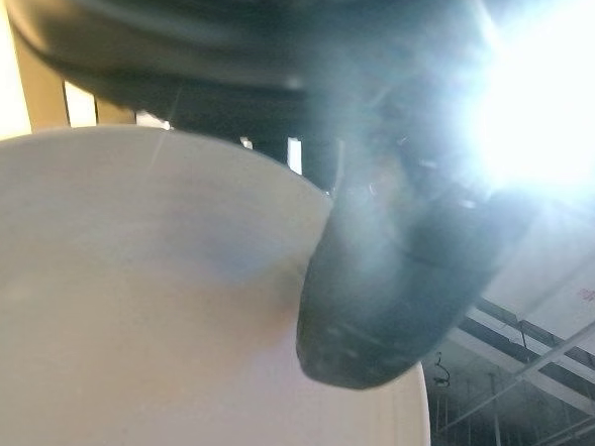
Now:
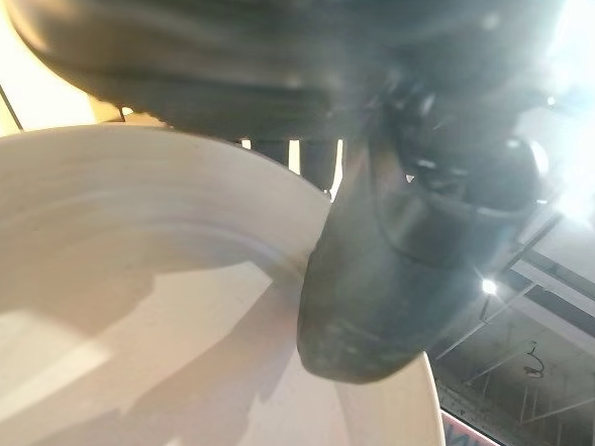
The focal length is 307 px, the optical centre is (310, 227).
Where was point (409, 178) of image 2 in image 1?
moved
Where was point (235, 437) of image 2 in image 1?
out of view
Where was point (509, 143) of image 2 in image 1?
moved
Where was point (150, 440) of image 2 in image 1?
out of view
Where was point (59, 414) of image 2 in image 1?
out of view
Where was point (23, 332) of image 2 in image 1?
out of view
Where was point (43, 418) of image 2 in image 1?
out of view
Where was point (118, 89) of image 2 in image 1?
on the gripper
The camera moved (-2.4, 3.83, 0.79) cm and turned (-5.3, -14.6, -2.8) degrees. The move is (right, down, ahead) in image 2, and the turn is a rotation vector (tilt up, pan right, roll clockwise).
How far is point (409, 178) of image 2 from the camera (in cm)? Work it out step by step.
Same point in image 1: it moved, so can't triangulate
Estimated depth ≈ 4.1 cm
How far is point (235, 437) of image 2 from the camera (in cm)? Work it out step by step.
Same point in image 1: out of view, so can't triangulate
Estimated depth ≈ 10.6 cm
